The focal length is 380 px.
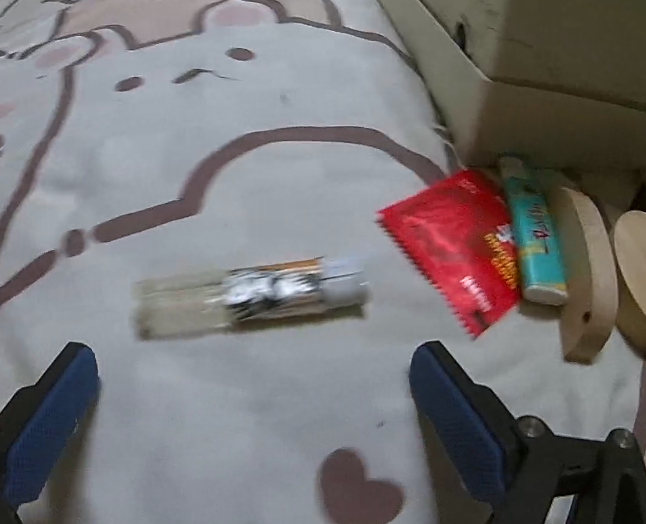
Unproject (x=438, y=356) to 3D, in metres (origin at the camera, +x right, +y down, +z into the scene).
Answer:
(0.033, 0.027, 0.104)

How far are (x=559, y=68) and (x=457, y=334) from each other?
0.122m

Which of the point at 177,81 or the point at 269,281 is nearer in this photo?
the point at 269,281

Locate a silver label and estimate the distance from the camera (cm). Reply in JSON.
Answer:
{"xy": [251, 296], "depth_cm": 12.5}

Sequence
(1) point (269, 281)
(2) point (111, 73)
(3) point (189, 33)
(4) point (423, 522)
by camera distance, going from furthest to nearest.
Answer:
1. (3) point (189, 33)
2. (2) point (111, 73)
3. (1) point (269, 281)
4. (4) point (423, 522)

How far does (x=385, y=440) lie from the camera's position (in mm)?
104

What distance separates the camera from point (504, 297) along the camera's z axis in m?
0.133

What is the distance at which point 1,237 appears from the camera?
0.133 meters

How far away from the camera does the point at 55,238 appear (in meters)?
0.136

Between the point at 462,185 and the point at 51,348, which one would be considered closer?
the point at 51,348

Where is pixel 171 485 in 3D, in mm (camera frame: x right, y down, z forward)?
(-40, 66, 91)

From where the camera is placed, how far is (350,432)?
0.106m

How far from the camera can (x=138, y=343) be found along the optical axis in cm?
11.5

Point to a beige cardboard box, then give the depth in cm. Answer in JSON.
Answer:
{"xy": [536, 17], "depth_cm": 11.0}

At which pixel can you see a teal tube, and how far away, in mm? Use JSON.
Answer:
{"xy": [536, 239], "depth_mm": 137}

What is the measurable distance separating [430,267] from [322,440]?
0.072 meters

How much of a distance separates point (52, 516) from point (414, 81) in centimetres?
27.8

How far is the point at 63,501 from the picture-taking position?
81 mm

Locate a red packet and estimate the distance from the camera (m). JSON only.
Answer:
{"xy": [454, 247], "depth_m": 0.144}

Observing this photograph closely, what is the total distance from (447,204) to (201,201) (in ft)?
0.342

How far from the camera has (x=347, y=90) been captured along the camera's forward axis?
0.682ft
